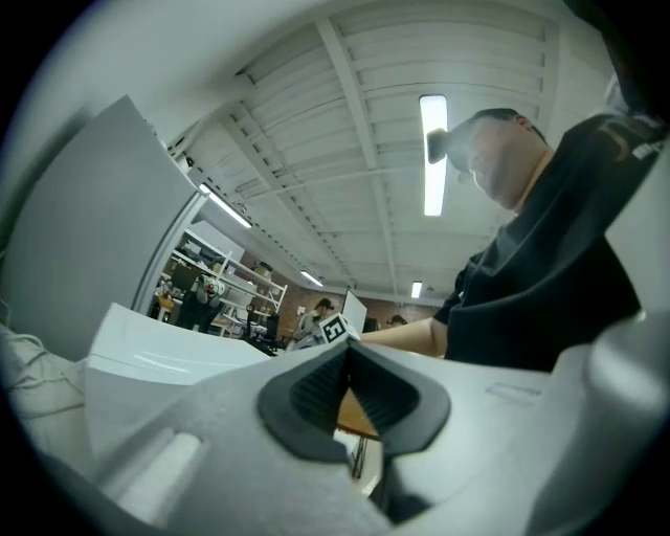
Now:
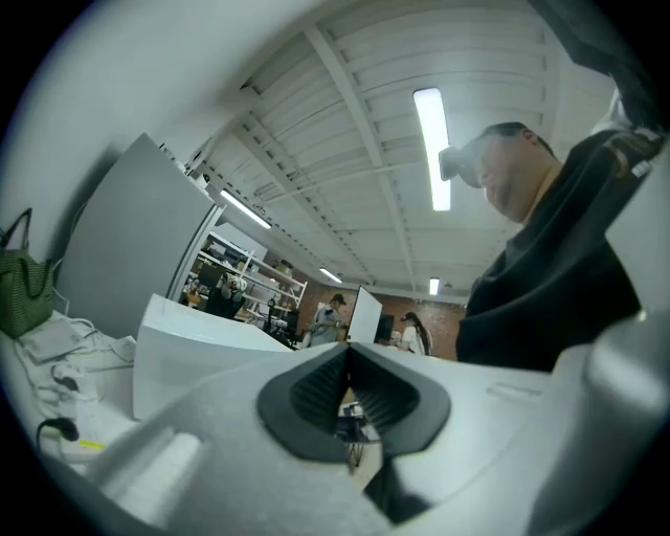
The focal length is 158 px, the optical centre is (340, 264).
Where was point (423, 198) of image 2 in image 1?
[414, 202]
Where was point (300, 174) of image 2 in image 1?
[288, 171]
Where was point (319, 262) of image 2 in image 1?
[300, 264]
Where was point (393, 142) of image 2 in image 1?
[388, 145]
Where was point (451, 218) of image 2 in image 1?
[439, 222]
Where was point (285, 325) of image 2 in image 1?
[264, 331]
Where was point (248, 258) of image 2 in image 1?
[225, 259]
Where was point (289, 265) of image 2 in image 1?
[268, 267]
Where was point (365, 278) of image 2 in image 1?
[347, 282]
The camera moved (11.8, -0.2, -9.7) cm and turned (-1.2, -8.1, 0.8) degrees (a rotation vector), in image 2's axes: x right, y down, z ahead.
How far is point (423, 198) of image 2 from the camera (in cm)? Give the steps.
Match in image 1: (414, 202)
Lens distortion: too large to triangulate
Estimated depth ≈ 187.8 cm
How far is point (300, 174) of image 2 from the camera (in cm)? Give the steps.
Match in image 1: (288, 171)
Lens distortion: too large to triangulate
Estimated depth ≈ 210.4 cm
